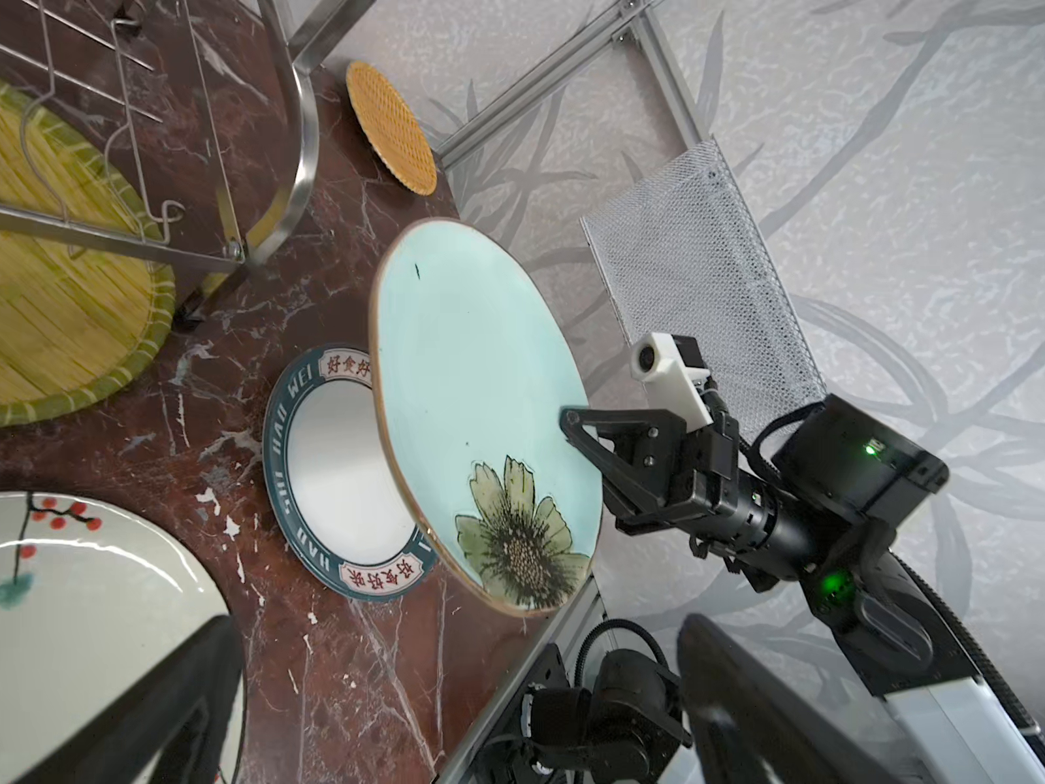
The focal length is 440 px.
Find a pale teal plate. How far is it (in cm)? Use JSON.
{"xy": [475, 371], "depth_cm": 24.6}
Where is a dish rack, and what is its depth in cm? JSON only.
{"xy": [301, 50], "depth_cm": 22.4}
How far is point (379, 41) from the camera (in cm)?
60.0
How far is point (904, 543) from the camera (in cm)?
54.4
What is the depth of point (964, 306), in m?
0.511
